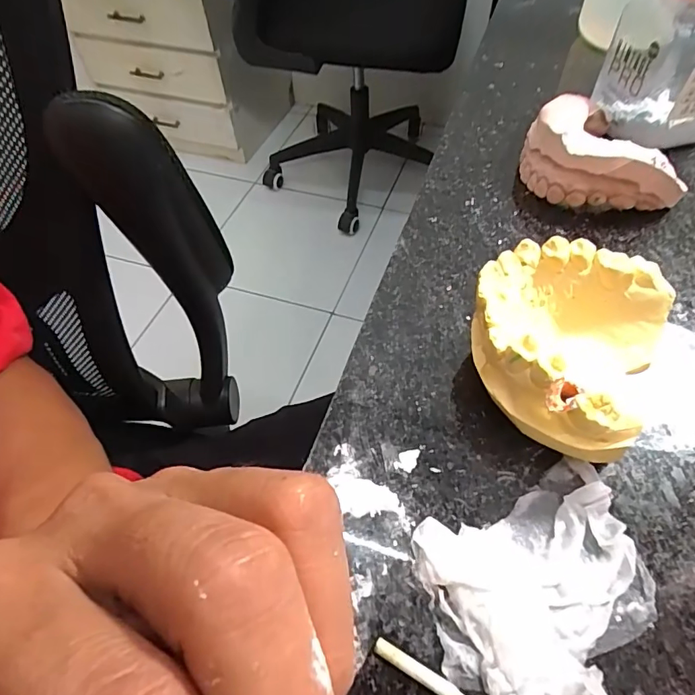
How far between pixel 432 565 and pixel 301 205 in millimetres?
1490

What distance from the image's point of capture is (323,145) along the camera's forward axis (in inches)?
57.26

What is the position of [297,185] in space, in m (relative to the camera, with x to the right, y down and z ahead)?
(-0.157, -0.508, 1.511)

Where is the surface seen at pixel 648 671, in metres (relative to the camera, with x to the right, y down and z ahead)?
(0.066, 0.070, 0.104)

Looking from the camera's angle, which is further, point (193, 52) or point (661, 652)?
point (193, 52)

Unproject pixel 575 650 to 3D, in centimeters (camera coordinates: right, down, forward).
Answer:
(5.0, 6.7, 10.6)

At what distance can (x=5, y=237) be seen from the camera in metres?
0.427

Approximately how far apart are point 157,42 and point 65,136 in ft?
4.781

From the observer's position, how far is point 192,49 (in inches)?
55.98

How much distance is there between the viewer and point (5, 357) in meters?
0.279

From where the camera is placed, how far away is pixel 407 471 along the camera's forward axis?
0.132 metres

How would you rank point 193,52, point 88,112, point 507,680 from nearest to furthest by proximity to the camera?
point 507,680 < point 88,112 < point 193,52

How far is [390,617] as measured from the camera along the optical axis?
0.113 meters

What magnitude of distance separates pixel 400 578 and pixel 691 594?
2.67 inches

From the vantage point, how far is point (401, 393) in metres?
0.146

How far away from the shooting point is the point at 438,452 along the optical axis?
5.30 inches

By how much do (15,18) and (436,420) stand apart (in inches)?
14.36

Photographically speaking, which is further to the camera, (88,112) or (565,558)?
(88,112)

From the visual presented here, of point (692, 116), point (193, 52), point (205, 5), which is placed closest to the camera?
point (692, 116)

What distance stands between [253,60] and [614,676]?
4.244 ft

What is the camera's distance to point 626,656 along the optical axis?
0.346ft

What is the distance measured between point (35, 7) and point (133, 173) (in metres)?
0.115

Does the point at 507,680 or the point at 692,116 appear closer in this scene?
the point at 507,680
